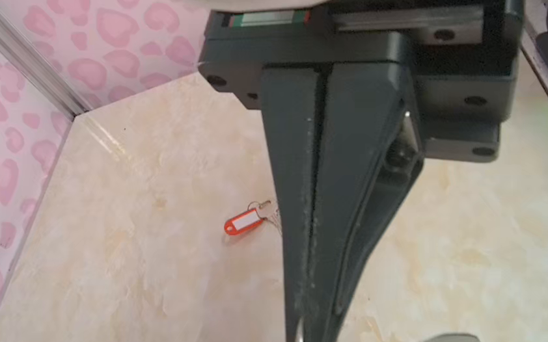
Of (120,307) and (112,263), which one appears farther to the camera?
(112,263)

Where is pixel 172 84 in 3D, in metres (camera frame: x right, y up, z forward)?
(-0.176, 0.140, 0.731)

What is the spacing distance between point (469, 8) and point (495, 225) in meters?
0.319

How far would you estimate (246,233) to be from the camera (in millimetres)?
501

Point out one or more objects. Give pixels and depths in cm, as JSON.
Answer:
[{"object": "red-orange key", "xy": [245, 223], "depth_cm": 49.6}]

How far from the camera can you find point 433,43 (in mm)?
136

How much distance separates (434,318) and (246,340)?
0.565ft

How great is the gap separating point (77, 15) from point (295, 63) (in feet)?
2.277

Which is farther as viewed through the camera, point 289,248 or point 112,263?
point 112,263

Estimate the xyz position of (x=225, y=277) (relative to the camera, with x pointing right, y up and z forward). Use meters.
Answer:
(-0.054, -0.105, 0.480)

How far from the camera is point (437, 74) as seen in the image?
0.141 m

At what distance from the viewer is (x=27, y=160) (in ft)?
2.384

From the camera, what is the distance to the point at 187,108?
2.219 feet

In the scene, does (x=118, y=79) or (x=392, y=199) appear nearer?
(x=392, y=199)

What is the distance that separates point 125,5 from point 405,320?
60.0cm

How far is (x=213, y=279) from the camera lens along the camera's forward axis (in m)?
0.485

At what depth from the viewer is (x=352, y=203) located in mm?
127

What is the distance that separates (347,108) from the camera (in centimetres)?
12.7
